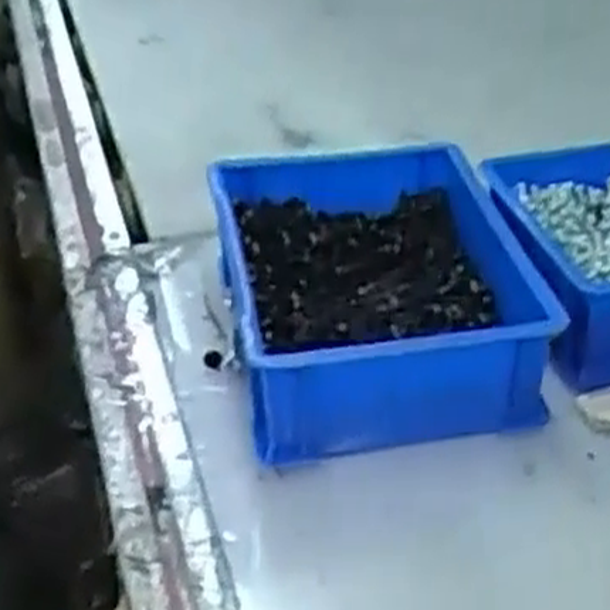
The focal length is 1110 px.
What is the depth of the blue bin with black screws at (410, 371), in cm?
58.7
